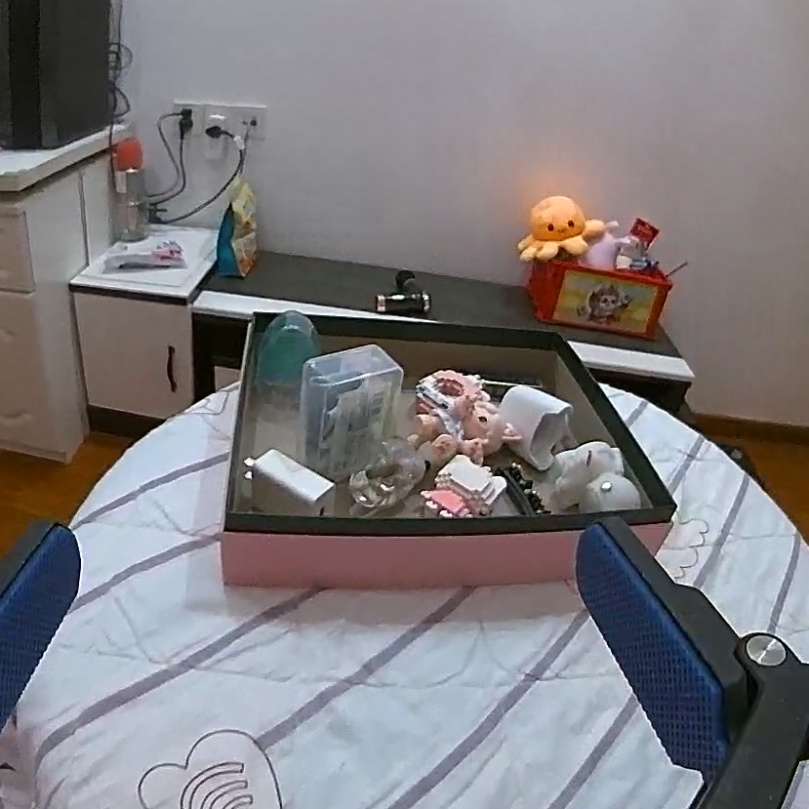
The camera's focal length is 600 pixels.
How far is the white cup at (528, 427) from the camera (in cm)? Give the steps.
Real size: about 5.0 cm
Edges: (516, 452), (546, 392)
Size in pixels = sqrt((546 - 516)^2 + (452 - 392)^2) = 67 px
Distance = focal length * real size / size in pixels = 600 * 5.0 / 67 = 44.8 cm
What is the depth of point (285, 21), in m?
1.312
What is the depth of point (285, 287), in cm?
141.7
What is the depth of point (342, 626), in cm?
30.8
